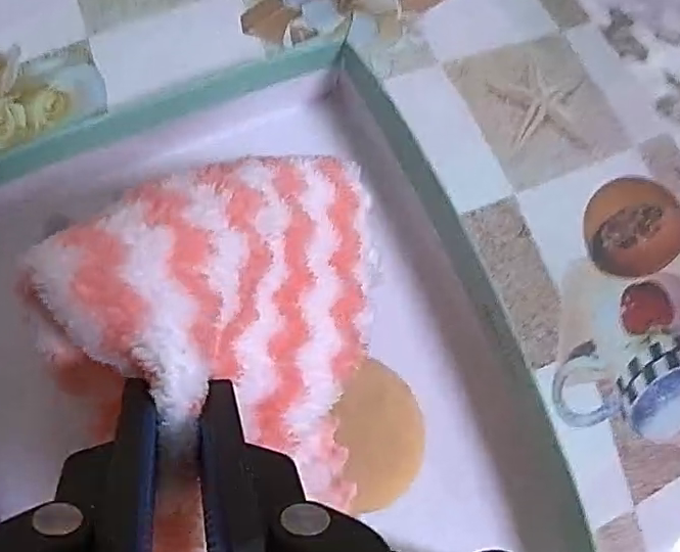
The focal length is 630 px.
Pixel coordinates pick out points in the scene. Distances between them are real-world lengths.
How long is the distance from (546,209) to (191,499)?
170mm

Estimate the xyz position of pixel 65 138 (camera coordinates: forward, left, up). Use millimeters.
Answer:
(192, 90, 46)

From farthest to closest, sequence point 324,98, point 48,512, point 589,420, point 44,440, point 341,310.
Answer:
point 324,98
point 589,420
point 44,440
point 341,310
point 48,512

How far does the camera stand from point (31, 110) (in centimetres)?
22.2

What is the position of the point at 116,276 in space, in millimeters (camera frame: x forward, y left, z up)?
(122, 45, 0)

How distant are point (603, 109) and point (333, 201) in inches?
6.18

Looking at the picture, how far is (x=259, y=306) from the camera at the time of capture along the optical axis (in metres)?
0.139

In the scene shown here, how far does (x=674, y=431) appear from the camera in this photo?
210 mm

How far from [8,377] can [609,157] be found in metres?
0.244

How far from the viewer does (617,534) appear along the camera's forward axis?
19.7 cm

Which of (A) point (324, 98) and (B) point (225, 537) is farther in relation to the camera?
(A) point (324, 98)

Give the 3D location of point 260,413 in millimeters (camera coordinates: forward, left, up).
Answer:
(138, 17, -31)

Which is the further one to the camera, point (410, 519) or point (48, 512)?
point (410, 519)

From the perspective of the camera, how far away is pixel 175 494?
118mm

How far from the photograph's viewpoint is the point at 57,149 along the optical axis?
195 mm

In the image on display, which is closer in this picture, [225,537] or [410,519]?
[225,537]

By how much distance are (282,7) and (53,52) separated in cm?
9.9

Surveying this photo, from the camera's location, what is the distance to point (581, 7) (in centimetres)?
26.5

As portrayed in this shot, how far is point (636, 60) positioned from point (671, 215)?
76 millimetres

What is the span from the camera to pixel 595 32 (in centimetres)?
26.1

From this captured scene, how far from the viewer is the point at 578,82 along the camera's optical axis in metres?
0.251

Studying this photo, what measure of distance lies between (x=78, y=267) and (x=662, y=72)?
267 millimetres

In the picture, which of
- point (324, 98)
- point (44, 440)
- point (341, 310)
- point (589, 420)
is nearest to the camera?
point (341, 310)
